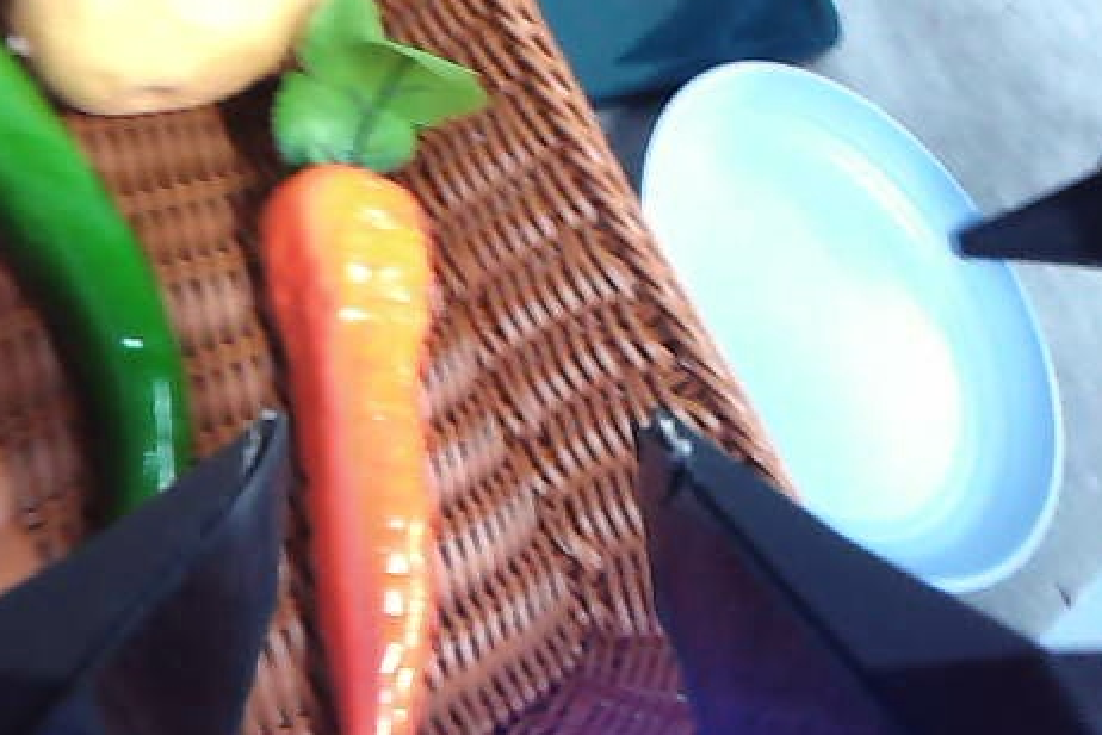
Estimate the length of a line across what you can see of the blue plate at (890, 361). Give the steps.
True size ≈ 21.0 cm
Edge pixels: (729, 68), (1011, 571)
Size in the image = √((1011 − 729)² + (571 − 68)²) = 577 px
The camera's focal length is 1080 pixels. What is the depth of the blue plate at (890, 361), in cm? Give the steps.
Depth = focal length × true size ÷ size in the image = 1080 × 21.0 ÷ 577 = 39.3 cm
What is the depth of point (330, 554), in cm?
24.0
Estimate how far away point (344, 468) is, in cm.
24.8
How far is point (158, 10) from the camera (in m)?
0.245
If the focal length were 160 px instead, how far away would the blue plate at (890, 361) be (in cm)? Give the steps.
Depth = focal length × true size ÷ size in the image = 160 × 21.0 ÷ 577 = 5.8 cm
